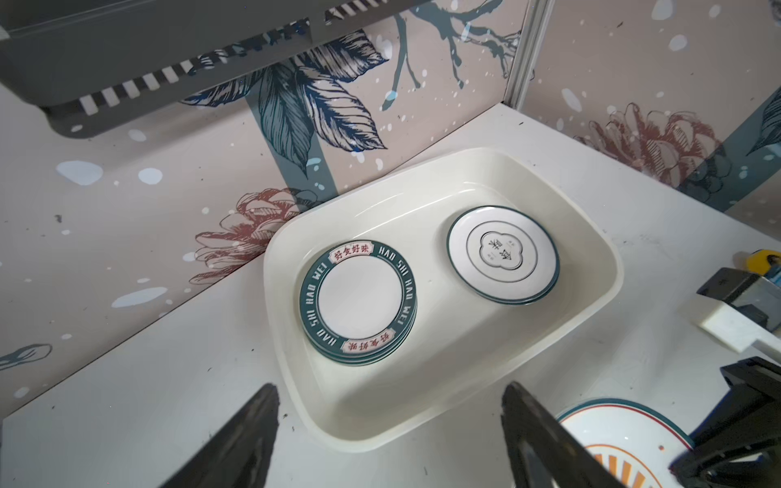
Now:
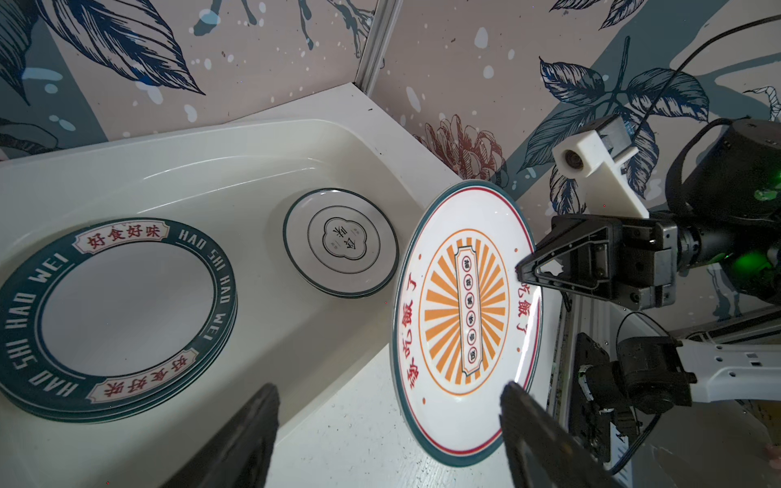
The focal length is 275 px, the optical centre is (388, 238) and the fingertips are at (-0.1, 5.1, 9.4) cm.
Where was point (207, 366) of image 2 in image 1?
[401, 342]
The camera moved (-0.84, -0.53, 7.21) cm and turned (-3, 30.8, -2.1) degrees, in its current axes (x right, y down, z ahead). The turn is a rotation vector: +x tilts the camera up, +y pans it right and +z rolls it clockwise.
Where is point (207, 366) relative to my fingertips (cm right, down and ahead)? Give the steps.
In image 1: (401, 342)
Lens distortion: small
Corrected for the turn = (401, 342) rotated by (3, -30.8, 2.1) degrees = (238, 336)
Disparity in x = 238 − 207 = 31 px
Pixels from centre = 238 − 388 = -150 px
Depth = (focal length × move right − pixels from centre × move ahead) / disparity = (275 × (-0.84) − (-150) × 7.21) / 31 = (-231 − (-1081.5)) / 31 = 850.5 / 31 = 27.4 cm
Right of the camera ≈ -18.1 cm
Down from the camera ≈ 11.9 cm
From the fingertips = (right, down, depth) − fingertips = (-18.1, 11.9, 27.4) − (-0.1, 5.1, 9.4) = (-18.0, 6.8, 18.0) cm
Would closing now pinch that exact spot? no
